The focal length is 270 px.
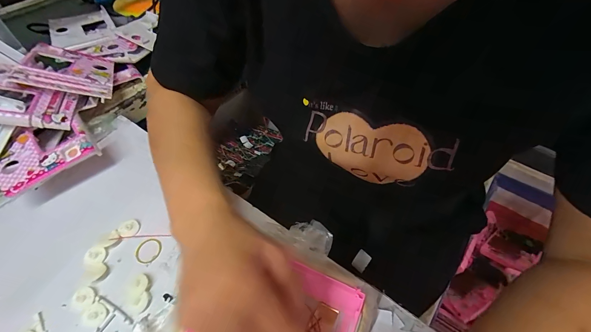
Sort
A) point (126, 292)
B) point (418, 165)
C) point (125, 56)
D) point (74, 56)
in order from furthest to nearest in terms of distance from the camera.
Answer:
point (125, 56) > point (74, 56) > point (126, 292) > point (418, 165)

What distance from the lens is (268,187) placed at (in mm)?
473

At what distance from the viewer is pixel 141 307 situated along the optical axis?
289 mm

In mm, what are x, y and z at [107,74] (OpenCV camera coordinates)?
(-317, -155, 463)

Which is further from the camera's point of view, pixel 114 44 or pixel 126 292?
pixel 114 44

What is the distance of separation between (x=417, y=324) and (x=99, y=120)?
20.60 inches

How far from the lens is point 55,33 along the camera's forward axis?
1.802 ft

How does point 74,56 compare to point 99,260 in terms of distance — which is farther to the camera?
point 74,56

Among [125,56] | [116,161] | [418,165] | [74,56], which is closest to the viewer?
[418,165]

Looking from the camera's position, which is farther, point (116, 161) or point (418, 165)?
point (116, 161)

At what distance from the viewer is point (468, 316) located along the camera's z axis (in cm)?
62.5

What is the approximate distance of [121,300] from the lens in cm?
29.5

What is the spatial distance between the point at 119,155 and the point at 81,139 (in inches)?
2.19

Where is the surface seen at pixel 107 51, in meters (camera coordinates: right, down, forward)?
(-0.360, -0.220, 0.528)

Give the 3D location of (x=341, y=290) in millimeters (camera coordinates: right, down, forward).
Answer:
(45, 121, 269)

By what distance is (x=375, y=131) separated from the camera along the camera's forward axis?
0.247 meters

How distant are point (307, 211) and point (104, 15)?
1.980 feet

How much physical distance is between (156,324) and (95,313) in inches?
2.67

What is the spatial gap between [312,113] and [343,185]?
205 mm

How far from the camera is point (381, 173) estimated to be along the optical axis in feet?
0.868

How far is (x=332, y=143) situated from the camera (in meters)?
0.269

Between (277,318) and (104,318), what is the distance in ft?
0.732

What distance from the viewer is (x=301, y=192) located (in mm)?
469
